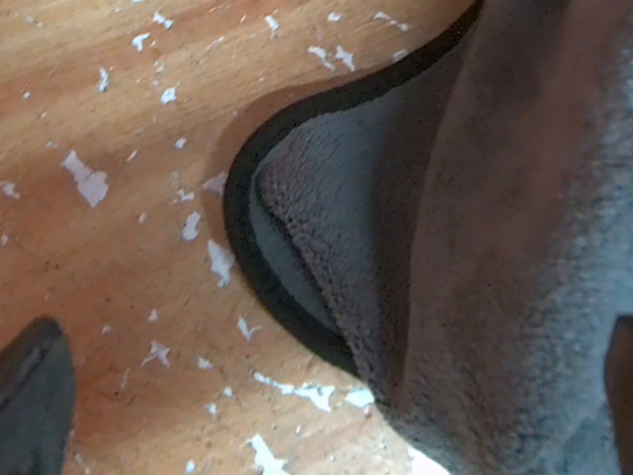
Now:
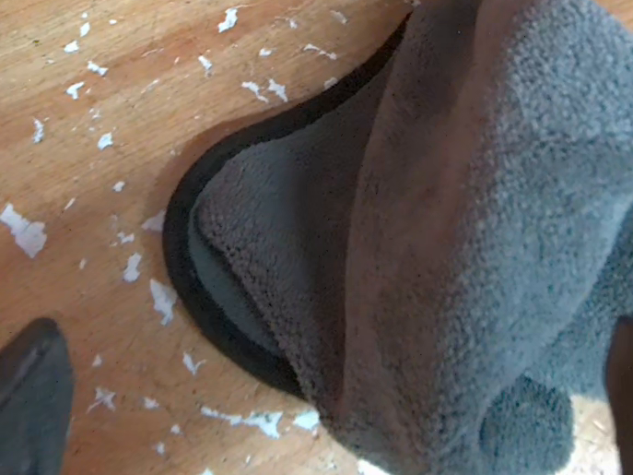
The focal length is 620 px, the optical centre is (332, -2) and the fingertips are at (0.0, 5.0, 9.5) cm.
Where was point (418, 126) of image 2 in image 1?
[498, 114]
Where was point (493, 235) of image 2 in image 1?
[594, 255]
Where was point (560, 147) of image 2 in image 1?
out of view
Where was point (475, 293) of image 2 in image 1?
[570, 314]
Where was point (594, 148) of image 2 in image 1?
out of view
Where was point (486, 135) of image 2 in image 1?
[592, 142]
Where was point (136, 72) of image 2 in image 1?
[202, 27]
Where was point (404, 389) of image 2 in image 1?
[477, 398]
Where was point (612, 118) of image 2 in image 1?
out of view
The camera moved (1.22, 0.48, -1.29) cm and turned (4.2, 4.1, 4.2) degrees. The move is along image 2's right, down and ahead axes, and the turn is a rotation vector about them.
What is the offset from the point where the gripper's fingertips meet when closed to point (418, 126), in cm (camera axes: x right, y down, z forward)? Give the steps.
Same point in image 1: (498, 114)
Lens distortion: small
Without the rotation = (498, 114) rotated by (-4.2, -4.1, -4.2) degrees = (463, 148)
Shift in x = 463 − 418 = 45 px
Pixels from centre = 463 − 332 = 131 px
Depth = (focal length × move right − pixels from centre × move ahead) / shift = (620 × 1.22 − 131 × (-1.29)) / 45 = (756.4 − (-168.99)) / 45 = 925.39 / 45 = 20.6 cm
Right of the camera ≈ 2.9 cm
Down from the camera ≈ 4.0 cm
Offset = (right, down, depth) − fingertips = (2.9, 4.0, 20.6) − (0.0, 5.0, 9.5) = (2.9, -1.0, 11.1) cm
Between the fingers? no
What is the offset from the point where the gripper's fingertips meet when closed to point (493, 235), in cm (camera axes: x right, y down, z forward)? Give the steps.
Same point in image 1: (594, 255)
Lens distortion: small
Without the rotation = (594, 255) rotated by (-4.2, -4.1, -4.2) degrees = (570, 283)
Shift in x = 570 − 493 = 77 px
Pixels from centre = 570 − 332 = 238 px
Depth = (focal length × move right − pixels from centre × move ahead) / shift = (620 × 1.22 − 238 × (-1.29)) / 77 = (756.4 − (-307.02)) / 77 = 1063.42 / 77 = 13.8 cm
Right of the camera ≈ 3.6 cm
Down from the camera ≈ 5.0 cm
Offset = (right, down, depth) − fingertips = (3.6, 5.0, 13.8) − (0.0, 5.0, 9.5) = (3.6, 0.0, 4.3) cm
Between the fingers? no
